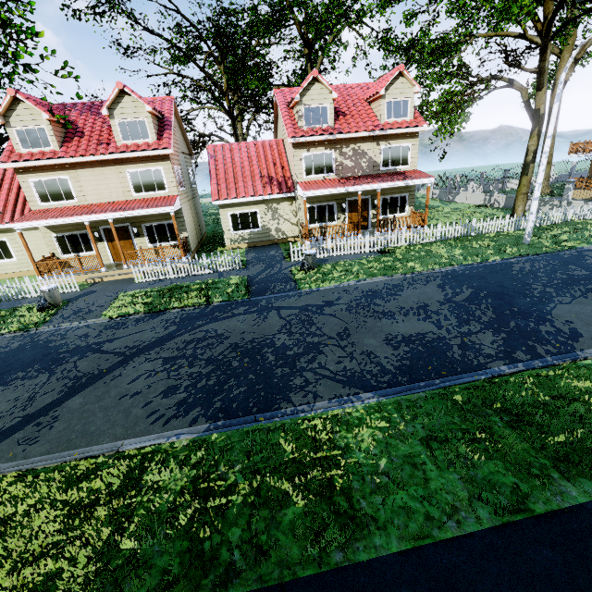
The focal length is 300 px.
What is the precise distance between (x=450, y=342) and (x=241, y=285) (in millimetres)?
8755

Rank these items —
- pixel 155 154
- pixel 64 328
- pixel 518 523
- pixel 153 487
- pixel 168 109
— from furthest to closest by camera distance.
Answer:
1. pixel 168 109
2. pixel 155 154
3. pixel 64 328
4. pixel 153 487
5. pixel 518 523

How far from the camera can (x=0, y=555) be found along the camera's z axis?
4.39m

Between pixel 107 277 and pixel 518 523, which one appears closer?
pixel 518 523

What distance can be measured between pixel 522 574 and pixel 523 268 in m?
12.6

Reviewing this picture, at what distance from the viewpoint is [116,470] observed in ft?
18.0

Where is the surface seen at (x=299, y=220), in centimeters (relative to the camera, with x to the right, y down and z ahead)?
(21, -491, 1930)

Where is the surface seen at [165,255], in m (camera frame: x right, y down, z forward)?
(-7.52, -2.31, 17.00)

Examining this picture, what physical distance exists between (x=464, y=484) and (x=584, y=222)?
21.9 m

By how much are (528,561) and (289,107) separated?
70.2 ft

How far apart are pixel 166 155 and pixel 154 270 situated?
6649 mm

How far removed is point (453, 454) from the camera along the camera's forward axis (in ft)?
16.8

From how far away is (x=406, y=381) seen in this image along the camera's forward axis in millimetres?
7145

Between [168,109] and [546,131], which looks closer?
[168,109]

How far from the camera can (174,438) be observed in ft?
20.1

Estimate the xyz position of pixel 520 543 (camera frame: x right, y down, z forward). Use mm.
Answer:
(2963, 3269, 3910)

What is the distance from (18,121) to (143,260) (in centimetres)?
894

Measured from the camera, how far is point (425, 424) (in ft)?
19.1

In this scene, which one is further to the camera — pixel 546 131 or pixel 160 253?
pixel 546 131

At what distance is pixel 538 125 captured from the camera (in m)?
18.6

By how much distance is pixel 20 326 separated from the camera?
11836 mm

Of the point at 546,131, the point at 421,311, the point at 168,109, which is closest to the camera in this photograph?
the point at 421,311

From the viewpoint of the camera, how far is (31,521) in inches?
190
